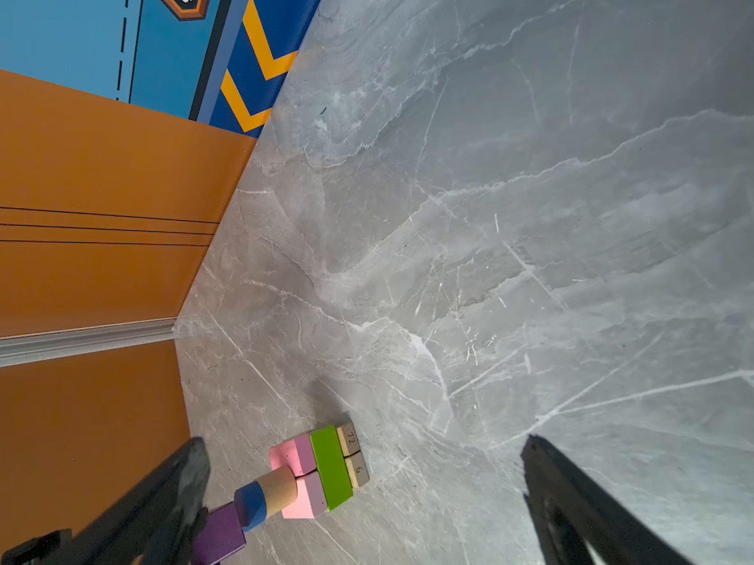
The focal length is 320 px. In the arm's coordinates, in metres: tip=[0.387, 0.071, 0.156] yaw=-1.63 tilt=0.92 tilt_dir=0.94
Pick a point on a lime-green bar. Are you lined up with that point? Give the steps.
Lime-green bar: pixel (326, 447)
Spot straight below the gripper: (539, 356)
Gap right in the picture ≈ -0.173 m
Gap up in the picture ≈ -0.107 m
Picture right, in the arm's axes = (cos(yaw), sin(yaw)) = (cos(-1.63), sin(-1.63)) = (-0.059, -0.998)
Picture up, in the arm's axes = (-sin(yaw), cos(yaw)) = (0.998, -0.059)
Move = gap right × picture right + gap up × picture up = -0.173 × (-0.059, -0.998) + (-0.107) × (0.998, -0.059) = (-0.097, 0.179) m
Goal = tip + move = (0.387, 0.071) + (-0.097, 0.179) = (0.290, 0.250) m
Distance to move = √((-0.097)² + 0.179²) = 0.204 m
Lined up (within 0.02 m)? 0.204 ≥ 0.02, so no
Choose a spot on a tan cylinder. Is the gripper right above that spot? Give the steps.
Tan cylinder: pixel (279, 483)
Spot straight below the gripper: (539, 356)
Gap right in the picture ≈ -0.183 m
Gap up in the picture ≈ -0.125 m
Picture right, in the arm's axes = (cos(yaw), sin(yaw)) = (cos(-1.63), sin(-1.63)) = (-0.059, -0.998)
Picture up, in the arm's axes = (-sin(yaw), cos(yaw)) = (0.998, -0.059)
Move = gap right × picture right + gap up × picture up = -0.183 × (-0.059, -0.998) + (-0.125) × (0.998, -0.059) = (-0.114, 0.190) m
Goal = tip + move = (0.387, 0.071) + (-0.114, 0.190) = (0.273, 0.261) m
Distance to move = √((-0.114)² + 0.190²) = 0.222 m
Lined up (within 0.02 m)? 0.222 ≥ 0.02, so no
